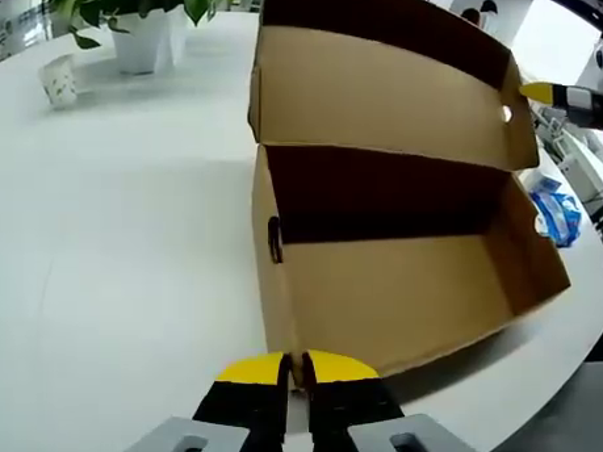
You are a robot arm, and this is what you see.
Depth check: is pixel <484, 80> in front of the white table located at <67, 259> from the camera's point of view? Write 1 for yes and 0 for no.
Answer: 0
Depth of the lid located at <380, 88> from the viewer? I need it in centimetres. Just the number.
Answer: 21.5
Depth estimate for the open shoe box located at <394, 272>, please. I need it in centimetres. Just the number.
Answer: 23.1
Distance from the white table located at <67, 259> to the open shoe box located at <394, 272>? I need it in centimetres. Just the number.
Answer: 30.3
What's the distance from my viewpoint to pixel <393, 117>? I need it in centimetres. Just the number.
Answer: 22.1
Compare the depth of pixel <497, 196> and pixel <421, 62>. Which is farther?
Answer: pixel <497, 196>
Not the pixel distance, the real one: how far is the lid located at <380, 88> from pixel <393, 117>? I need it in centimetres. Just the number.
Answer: 2.8
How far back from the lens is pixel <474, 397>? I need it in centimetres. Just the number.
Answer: 19.1
